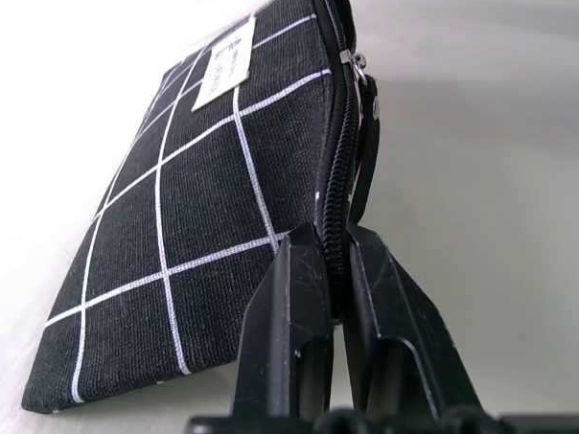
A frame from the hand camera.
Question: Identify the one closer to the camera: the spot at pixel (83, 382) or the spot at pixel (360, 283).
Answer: the spot at pixel (360, 283)

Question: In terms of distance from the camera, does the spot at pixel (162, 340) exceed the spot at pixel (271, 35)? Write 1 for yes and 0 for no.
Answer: 0

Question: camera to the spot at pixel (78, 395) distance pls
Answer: 11.8 centimetres

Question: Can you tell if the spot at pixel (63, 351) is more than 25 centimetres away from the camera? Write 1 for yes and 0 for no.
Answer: 0

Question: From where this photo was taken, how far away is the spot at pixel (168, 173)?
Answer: 14.3 centimetres

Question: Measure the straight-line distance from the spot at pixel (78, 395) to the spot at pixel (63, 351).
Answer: 1.9 centimetres

